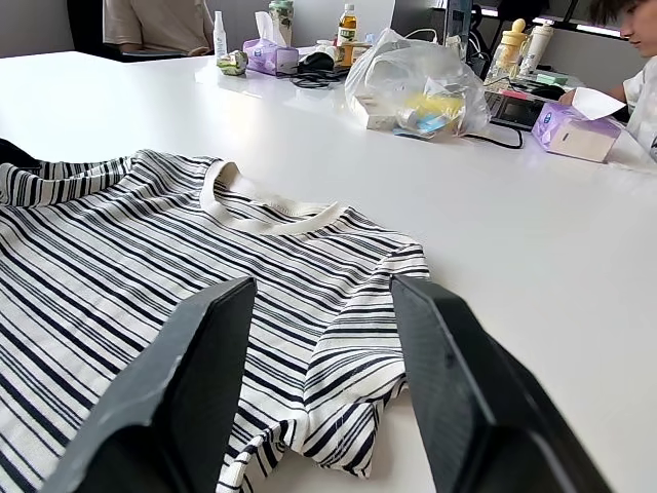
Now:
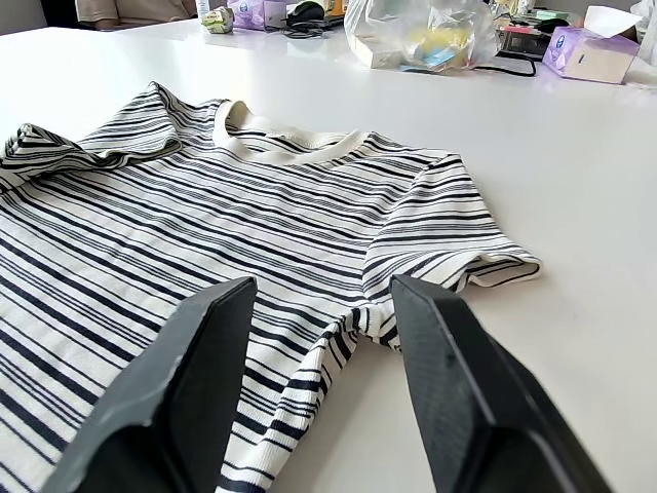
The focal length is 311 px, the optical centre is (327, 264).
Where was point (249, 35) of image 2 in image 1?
[261, 78]
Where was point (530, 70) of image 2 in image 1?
[517, 142]
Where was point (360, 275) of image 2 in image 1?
[305, 370]
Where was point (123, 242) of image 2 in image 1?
[89, 312]
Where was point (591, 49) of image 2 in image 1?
[575, 129]
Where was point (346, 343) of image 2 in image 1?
[273, 452]
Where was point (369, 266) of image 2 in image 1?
[315, 361]
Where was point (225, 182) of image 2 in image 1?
[201, 249]
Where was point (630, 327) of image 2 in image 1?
hidden
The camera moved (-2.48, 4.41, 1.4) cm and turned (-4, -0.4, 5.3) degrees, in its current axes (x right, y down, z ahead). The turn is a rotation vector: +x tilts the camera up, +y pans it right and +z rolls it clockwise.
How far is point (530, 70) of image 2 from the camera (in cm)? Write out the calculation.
Same point in image 1: (517, 142)
Lens distortion: small
Corrected for the turn = (517, 142) rotated by (4, 0.4, -5.3) degrees = (513, 98)
Disparity in y = 98 - 70 = 28 px
Pixels from centre = 98 - 264 = -166 px
Depth = (focal length * move down - pixels from centre * move ahead) / disparity = (311 * 4.41 - (-166) * 1.4) / 28 = (1371.51 - (-232.4)) / 28 = 1603.91 / 28 = 57.3 cm
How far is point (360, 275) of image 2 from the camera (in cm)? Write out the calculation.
Same point in image 1: (305, 370)
Lens distortion: small
Corrected for the turn = (305, 370) rotated by (4, 0.4, -5.3) degrees = (316, 348)
Disparity in y = 348 - 275 = 73 px
Pixels from centre = 348 - 264 = 84 px
Depth = (focal length * move down - pixels from centre * move ahead) / disparity = (311 * 4.41 - 84 * 1.4) / 73 = (1371.51 - 117.6) / 73 = 1253.91 / 73 = 17.2 cm
